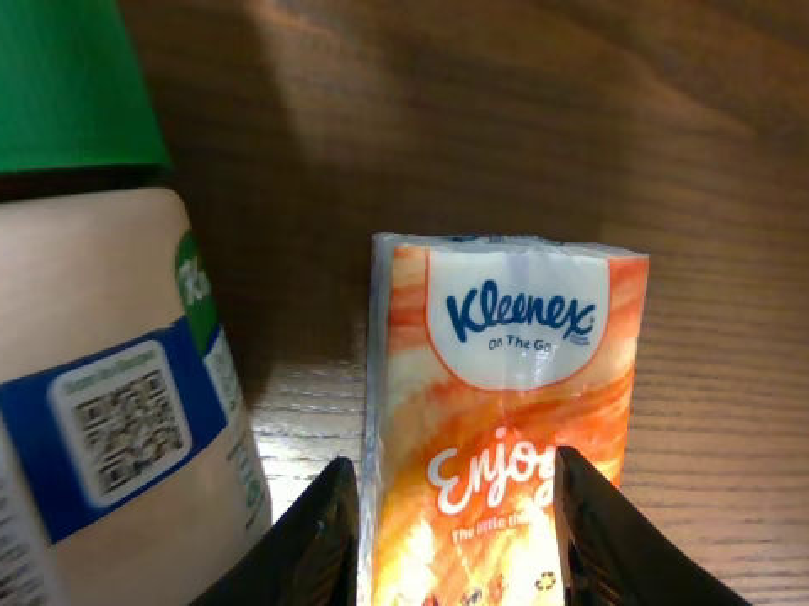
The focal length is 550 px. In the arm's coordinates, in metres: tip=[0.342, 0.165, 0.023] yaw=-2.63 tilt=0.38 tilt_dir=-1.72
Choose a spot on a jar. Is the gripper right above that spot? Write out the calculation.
Jar: at (90, 490)
Where the gripper would land: (439, 495)
Error right in the picture ~ -0.044 m
Error up in the picture ~ 0.019 m
Picture right, in the arm's axes = (cos(yaw), sin(yaw)) = (cos(-2.63), sin(-2.63)) = (-0.872, -0.490)
Picture up, in the arm's axes = (-sin(yaw), cos(yaw)) = (0.490, -0.872)
Move = error right * picture right + error up * picture up = -0.044 * (-0.872, -0.490) + 0.019 * (0.490, -0.872) = (0.048, 0.005) m
Goal = tip + move = (0.342, 0.165) + (0.048, 0.005) = (0.390, 0.170) m
Length of the move = sqrt(0.048**2 + 0.005**2) = 0.048 m
Lined up (within 0.02 m)? 0.048 >= 0.02, so no
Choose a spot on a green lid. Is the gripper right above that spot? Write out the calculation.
Green lid: at (27, 86)
Where the gripper would land: (439, 495)
Error right in the picture ~ -0.049 m
Error up in the picture ~ 0.061 m
Picture right, in the arm's axes = (cos(yaw), sin(yaw)) = (cos(-2.63), sin(-2.63)) = (-0.872, -0.490)
Picture up, in the arm's axes = (-sin(yaw), cos(yaw)) = (0.490, -0.872)
Move = error right * picture right + error up * picture up = -0.049 * (-0.872, -0.490) + 0.061 * (0.490, -0.872) = (0.073, -0.029) m
Goal = tip + move = (0.342, 0.165) + (0.073, -0.029) = (0.415, 0.136) m
Length of the move = sqrt(0.073**2 + (-0.029)**2) = 0.079 m
Lined up (within 0.02 m)? 0.079 >= 0.02, so no
